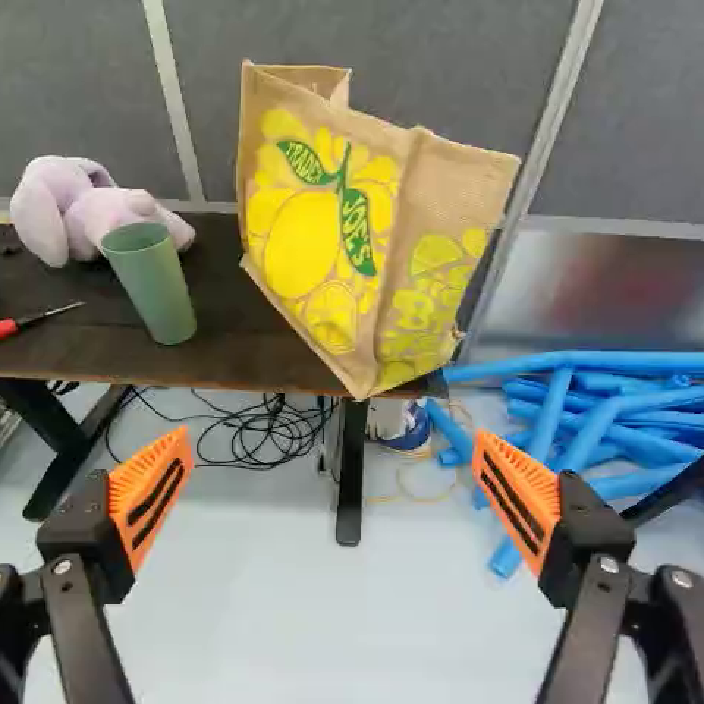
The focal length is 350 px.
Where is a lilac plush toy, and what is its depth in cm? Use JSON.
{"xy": [66, 204], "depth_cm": 62.9}
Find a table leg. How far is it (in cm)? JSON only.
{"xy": [28, 396], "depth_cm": 86.9}
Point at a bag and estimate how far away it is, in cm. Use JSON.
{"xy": [370, 216], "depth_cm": 43.1}
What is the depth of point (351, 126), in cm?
45.4
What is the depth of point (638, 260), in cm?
97.2
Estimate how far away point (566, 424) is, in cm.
109.0
